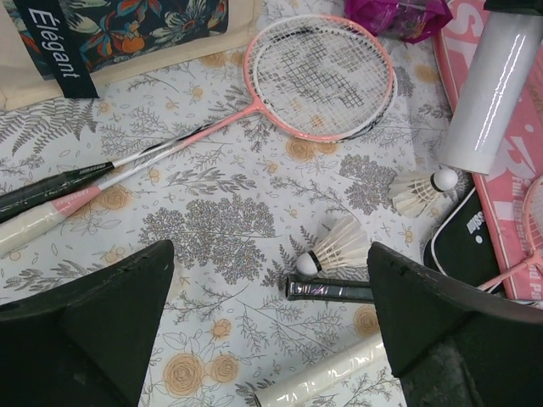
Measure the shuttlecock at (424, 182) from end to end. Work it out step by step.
Real size ≈ 7.7 cm
Edge pixels: (394, 206), (442, 168)
Apparent size = √((442 - 394)² + (206 - 168)²) = 61 px
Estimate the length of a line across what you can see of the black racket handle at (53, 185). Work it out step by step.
Real size ≈ 2.3 cm
Edge pixels: (49, 176), (58, 197)
Apparent size = √((58 - 49)² + (197 - 176)²) = 23 px
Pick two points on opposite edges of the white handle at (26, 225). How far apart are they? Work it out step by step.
Real size ≈ 2.5 cm
Edge pixels: (19, 214), (33, 237)
Apparent size = √((33 - 19)² + (237 - 214)²) = 27 px
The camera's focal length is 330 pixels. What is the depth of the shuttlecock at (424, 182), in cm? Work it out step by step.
Depth = focal length · real size / apparent size = 330 · 7.7 / 61 = 41.7 cm
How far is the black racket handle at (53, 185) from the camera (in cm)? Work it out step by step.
Depth = focal length · real size / apparent size = 330 · 2.3 / 23 = 33.0 cm
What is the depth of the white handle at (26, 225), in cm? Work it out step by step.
Depth = focal length · real size / apparent size = 330 · 2.5 / 27 = 30.6 cm
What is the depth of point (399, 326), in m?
0.11
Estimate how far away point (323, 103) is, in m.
0.48
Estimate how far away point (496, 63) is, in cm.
35.8
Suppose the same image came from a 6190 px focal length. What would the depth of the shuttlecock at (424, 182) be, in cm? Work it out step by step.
Depth = focal length · real size / apparent size = 6190 · 7.7 / 61 = 781.4 cm
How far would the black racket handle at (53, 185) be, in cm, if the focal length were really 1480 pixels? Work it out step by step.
Depth = focal length · real size / apparent size = 1480 · 2.3 / 23 = 148.0 cm
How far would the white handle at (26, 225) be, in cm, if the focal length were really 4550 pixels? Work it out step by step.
Depth = focal length · real size / apparent size = 4550 · 2.5 / 27 = 421.3 cm
